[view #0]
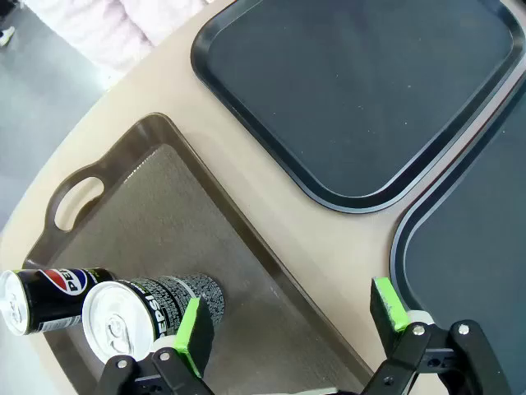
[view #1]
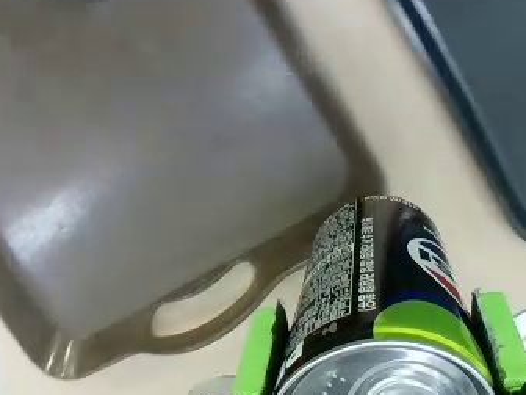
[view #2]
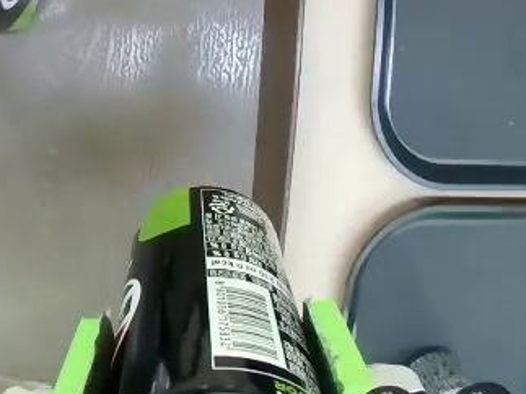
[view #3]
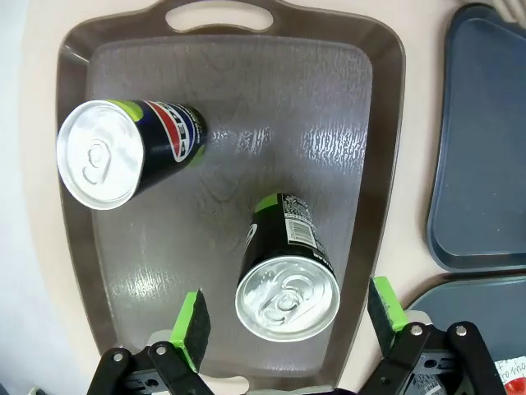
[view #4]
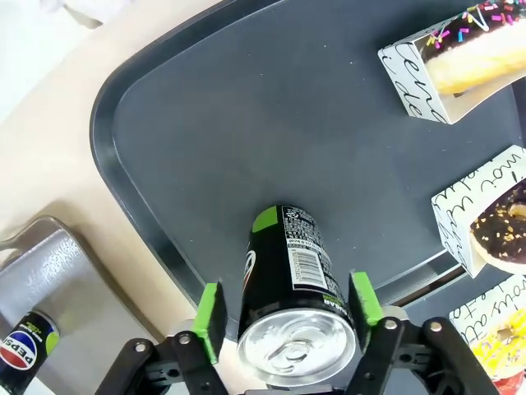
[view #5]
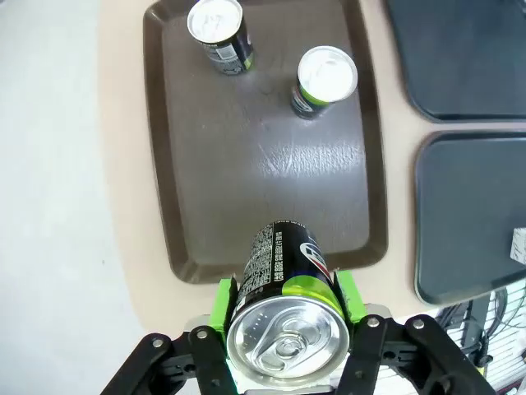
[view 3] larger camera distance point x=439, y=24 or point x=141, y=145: Point x=439, y=24
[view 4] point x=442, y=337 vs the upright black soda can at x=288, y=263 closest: Point x=442, y=337
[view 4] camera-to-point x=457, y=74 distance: 11.4 centimeters
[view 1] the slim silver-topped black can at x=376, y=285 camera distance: 12.9 centimeters
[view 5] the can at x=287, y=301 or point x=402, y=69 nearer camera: The can at x=287, y=301
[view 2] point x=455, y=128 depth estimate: 36.7 centimeters
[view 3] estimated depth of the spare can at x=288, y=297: 14.0 centimeters
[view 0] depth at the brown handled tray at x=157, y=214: 27.0 centimeters
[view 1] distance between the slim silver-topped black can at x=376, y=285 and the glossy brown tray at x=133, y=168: 25.2 centimeters
